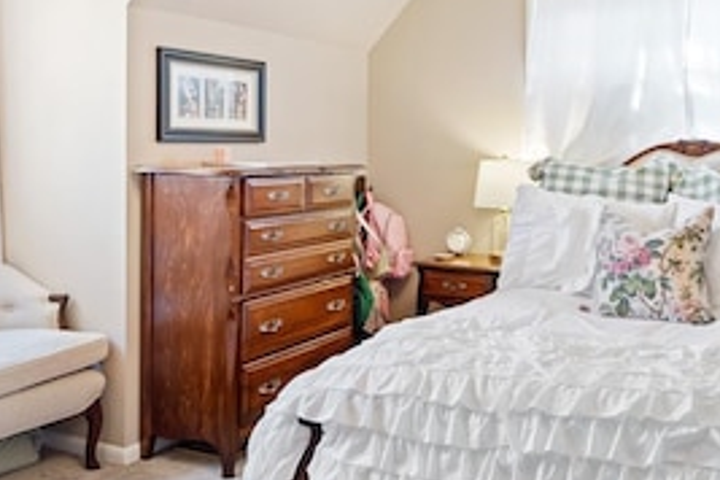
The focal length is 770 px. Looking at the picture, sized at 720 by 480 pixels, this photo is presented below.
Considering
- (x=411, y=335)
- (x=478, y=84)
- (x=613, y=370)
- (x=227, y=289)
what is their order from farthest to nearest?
(x=478, y=84)
(x=227, y=289)
(x=411, y=335)
(x=613, y=370)

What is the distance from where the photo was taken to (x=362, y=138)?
489 cm

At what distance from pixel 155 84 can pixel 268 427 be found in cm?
180

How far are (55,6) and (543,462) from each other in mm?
2954

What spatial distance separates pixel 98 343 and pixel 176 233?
0.56 m

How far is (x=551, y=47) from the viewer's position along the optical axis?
4.11 m

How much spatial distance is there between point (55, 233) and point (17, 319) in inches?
15.7

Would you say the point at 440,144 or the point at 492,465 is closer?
the point at 492,465

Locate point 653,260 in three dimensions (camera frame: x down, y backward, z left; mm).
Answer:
(72, -2792, -1109)

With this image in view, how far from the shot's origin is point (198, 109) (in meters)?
3.77

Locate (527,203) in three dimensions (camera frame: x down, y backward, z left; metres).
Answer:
(-0.18, -3.56, -0.80)

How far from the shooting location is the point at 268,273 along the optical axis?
3.45m

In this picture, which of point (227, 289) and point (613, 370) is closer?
point (613, 370)

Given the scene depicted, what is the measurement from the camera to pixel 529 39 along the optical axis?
4178mm

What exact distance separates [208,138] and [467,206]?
1565 millimetres

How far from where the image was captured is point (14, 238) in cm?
389

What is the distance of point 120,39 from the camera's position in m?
3.42

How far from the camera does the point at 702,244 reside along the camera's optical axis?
281cm

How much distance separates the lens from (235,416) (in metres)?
3.37

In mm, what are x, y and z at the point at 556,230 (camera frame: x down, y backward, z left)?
(-49, -3402, -898)

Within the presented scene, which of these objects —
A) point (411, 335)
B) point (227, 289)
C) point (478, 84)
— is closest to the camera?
point (411, 335)

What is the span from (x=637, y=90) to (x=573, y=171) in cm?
59

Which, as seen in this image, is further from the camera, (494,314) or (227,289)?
(227,289)
